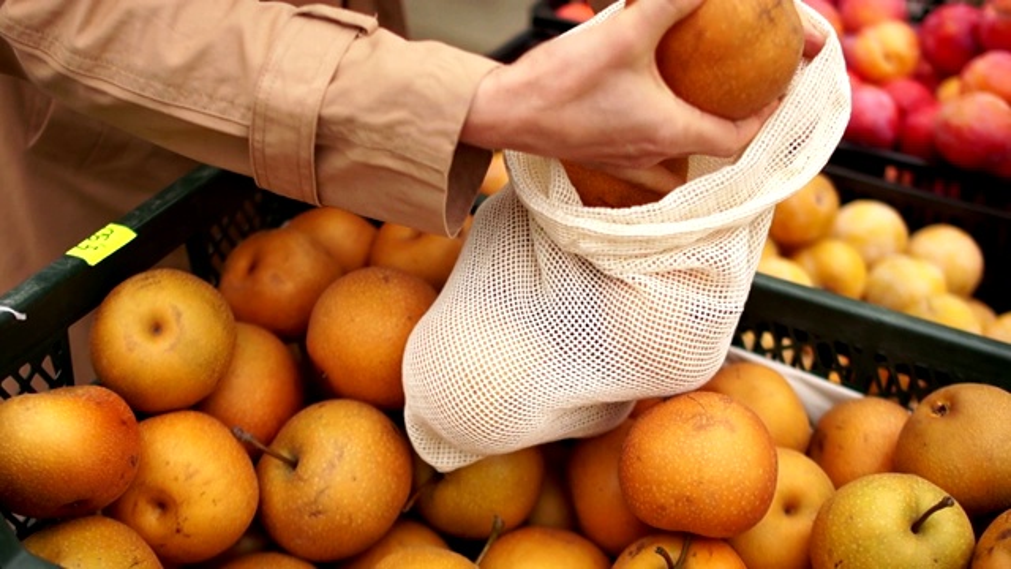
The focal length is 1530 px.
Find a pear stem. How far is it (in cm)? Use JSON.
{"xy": [263, 446], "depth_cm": 73.9}
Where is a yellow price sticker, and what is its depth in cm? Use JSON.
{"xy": [103, 244], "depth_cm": 77.8}
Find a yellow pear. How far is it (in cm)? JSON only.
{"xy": [334, 479], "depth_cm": 73.6}
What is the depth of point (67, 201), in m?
0.88
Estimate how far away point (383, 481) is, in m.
0.75
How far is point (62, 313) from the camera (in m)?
0.75
